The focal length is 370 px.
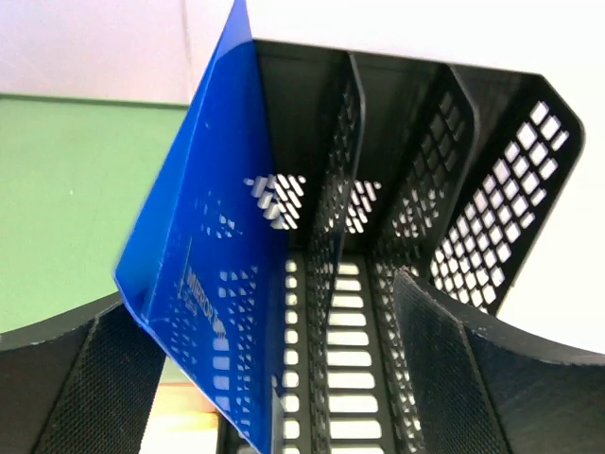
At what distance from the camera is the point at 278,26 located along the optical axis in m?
0.425

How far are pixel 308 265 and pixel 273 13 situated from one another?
0.292 m

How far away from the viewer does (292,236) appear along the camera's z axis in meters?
0.457

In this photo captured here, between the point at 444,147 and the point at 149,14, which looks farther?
the point at 149,14

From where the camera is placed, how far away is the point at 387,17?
0.404 metres

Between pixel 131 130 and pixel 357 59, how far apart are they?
0.186m

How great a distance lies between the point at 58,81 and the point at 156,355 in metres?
0.512

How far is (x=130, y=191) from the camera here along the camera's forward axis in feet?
0.786

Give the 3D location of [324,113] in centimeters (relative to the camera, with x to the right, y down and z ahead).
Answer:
(2.1, -10.4, 33.2)

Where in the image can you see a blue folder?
(208, 218)

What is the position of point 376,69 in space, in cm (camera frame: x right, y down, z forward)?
(6.3, -13.2, 30.5)

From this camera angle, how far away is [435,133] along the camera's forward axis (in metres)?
0.310

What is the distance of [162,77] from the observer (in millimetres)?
502

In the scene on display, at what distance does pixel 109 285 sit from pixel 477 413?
0.184 meters

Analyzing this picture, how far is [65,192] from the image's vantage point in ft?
0.764

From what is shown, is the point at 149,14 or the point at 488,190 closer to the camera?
the point at 488,190

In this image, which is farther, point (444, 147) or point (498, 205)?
point (498, 205)

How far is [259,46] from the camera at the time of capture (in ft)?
0.948
